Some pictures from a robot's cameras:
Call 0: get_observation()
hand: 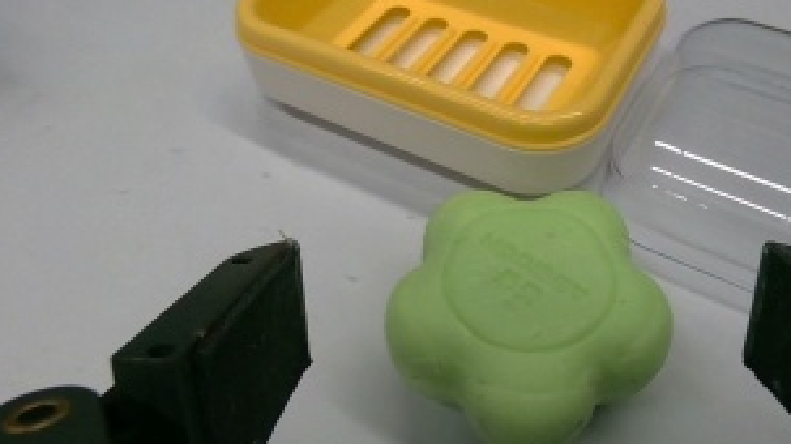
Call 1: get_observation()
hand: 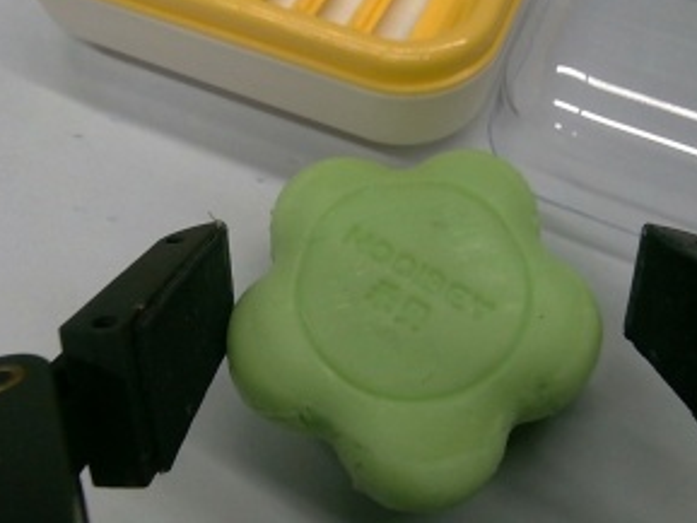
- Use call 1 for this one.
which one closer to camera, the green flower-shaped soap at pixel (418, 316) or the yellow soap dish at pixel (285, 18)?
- the green flower-shaped soap
